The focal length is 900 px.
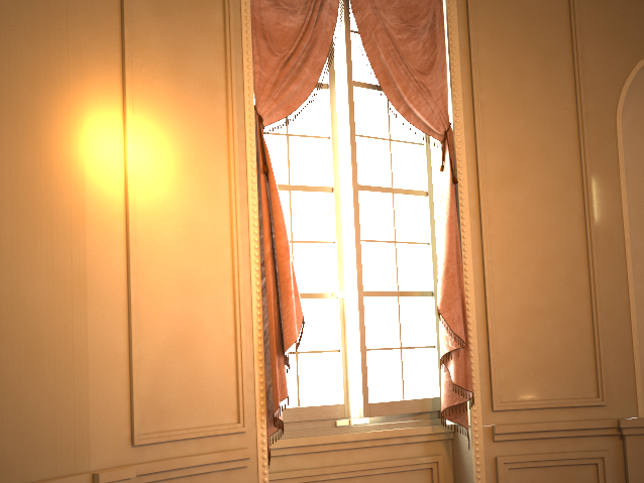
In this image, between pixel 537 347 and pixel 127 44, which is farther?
pixel 537 347

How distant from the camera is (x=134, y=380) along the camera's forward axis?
403 centimetres

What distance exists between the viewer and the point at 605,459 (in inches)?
208

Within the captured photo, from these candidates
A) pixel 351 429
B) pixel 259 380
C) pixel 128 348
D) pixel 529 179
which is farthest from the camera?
pixel 529 179

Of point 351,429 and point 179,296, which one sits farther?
point 351,429

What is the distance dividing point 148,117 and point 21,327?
4.16 ft

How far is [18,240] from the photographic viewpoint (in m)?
3.58

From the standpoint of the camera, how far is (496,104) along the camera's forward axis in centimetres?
549

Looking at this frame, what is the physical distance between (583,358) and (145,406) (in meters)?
2.69

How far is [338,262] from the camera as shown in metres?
5.20

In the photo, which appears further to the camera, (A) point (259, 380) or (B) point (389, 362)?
(B) point (389, 362)

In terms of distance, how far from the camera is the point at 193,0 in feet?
15.1

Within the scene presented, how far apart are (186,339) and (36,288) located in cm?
90

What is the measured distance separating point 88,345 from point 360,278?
5.89 feet

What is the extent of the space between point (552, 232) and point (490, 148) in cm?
63

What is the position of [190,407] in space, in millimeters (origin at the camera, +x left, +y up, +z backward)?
(638, -806, -4297)

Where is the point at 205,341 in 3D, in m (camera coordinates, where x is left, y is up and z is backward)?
(0.58, -0.50, -4.41)

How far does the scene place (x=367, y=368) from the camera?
5110 millimetres

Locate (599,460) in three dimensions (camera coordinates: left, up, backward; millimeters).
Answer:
(-1626, -1287, -5288)

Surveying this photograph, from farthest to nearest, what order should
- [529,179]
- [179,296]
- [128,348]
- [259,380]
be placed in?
[529,179], [259,380], [179,296], [128,348]

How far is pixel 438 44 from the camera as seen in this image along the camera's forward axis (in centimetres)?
542

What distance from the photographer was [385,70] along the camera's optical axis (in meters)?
5.30

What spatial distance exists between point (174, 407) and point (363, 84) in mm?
2269
